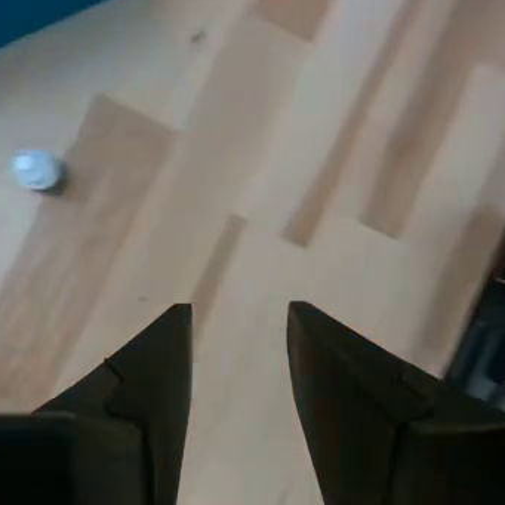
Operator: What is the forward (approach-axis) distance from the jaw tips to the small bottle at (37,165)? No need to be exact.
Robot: 11 cm more.
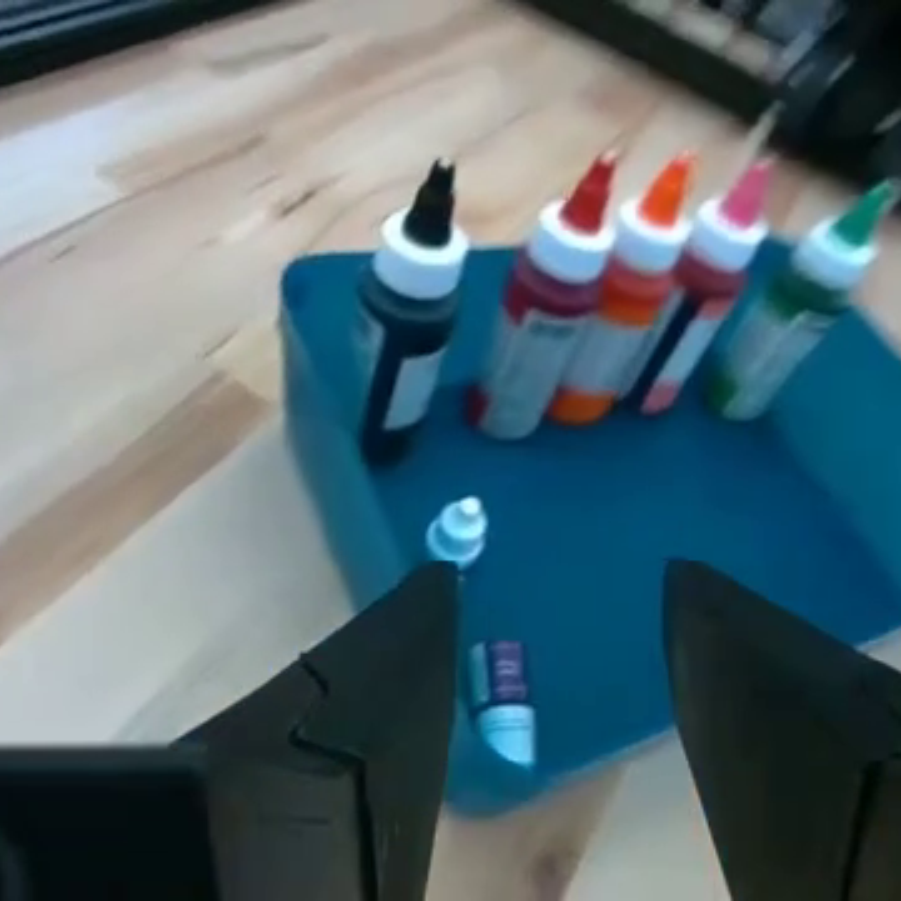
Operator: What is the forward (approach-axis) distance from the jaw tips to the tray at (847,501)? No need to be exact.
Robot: 25 cm more.
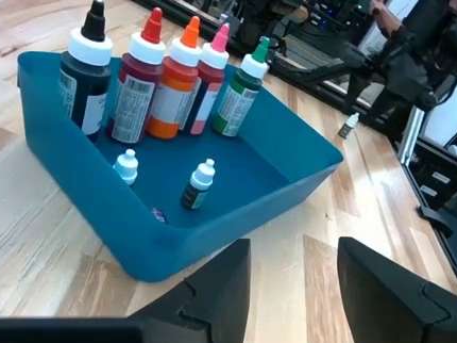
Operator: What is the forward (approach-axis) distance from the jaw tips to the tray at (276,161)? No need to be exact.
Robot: 32 cm more.
